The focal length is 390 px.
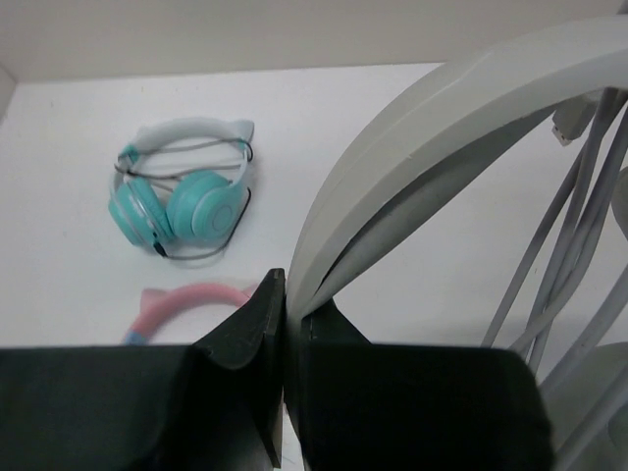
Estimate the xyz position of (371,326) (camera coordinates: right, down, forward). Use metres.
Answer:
(0.065, 0.098, 0.434)

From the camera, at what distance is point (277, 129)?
1.838 feet

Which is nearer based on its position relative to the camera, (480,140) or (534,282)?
(480,140)

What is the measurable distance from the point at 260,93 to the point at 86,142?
267 millimetres

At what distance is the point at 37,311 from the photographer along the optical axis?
1.496ft

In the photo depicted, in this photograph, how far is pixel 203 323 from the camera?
441mm

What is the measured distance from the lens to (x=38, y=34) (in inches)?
21.53

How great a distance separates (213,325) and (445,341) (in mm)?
261

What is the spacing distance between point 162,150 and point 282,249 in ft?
0.77

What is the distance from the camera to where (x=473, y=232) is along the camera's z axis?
47.8 cm

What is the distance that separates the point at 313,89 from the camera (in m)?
0.59

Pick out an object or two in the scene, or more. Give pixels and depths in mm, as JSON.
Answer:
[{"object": "headphones", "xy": [442, 128], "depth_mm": 80}]

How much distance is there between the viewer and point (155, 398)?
33 millimetres

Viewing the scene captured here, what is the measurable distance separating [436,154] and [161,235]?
16.23 inches

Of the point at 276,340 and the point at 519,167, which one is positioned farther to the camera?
the point at 519,167

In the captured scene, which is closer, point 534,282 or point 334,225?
point 334,225

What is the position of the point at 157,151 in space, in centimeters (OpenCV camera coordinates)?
(-22.2, -12.4, 54.5)

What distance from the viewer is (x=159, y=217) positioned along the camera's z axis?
17.03 inches
